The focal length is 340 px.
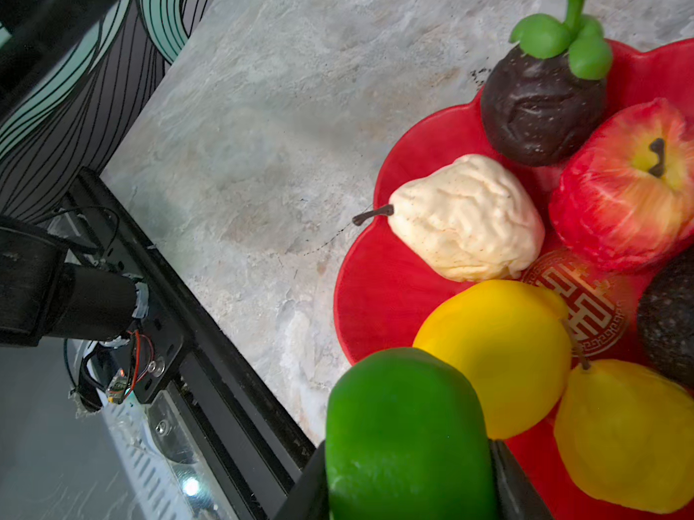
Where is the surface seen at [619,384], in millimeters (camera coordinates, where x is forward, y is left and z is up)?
(110, -104, -45)

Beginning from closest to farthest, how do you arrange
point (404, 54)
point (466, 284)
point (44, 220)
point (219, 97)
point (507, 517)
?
point (507, 517), point (466, 284), point (404, 54), point (219, 97), point (44, 220)

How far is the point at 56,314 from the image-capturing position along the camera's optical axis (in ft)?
1.071

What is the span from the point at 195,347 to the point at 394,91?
0.286 meters

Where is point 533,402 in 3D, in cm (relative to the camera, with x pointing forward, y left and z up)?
(13.0, -8.0, -5.7)

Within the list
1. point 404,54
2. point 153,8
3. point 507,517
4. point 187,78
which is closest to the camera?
point 507,517

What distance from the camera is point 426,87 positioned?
27.9 cm

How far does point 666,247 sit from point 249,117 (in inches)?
15.75

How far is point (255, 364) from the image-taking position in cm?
29.5

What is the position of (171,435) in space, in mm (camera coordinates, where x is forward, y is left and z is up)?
(318, 144, -140)

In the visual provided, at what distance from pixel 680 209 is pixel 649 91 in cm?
8.2

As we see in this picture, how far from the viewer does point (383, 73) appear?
313mm

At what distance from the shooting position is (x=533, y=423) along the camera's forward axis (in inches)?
5.34

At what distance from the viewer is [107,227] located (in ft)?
1.633

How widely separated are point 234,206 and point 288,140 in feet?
0.280

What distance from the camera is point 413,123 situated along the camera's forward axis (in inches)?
10.89

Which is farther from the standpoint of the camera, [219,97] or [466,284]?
[219,97]

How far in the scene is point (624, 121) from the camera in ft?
0.406

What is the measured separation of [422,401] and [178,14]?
68.1cm

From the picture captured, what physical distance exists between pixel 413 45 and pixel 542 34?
0.188 m

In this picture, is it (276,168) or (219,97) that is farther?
(219,97)

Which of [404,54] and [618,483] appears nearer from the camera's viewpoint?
[618,483]

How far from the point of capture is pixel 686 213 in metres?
0.106
